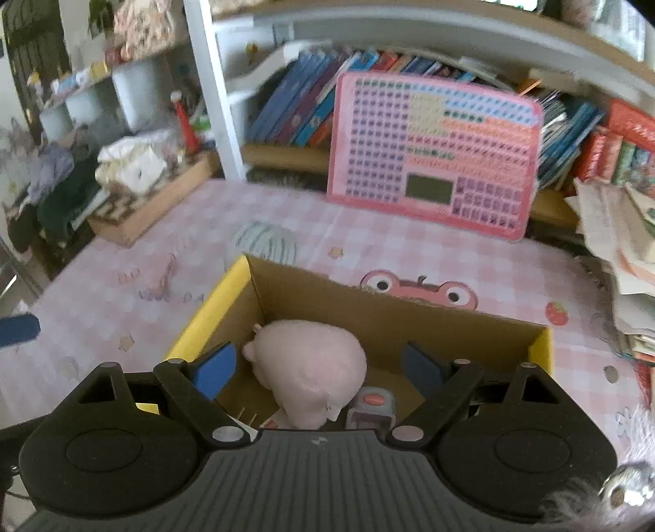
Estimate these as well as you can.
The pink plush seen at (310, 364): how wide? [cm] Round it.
8 centimeters
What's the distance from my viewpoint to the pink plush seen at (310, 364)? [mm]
208 millimeters
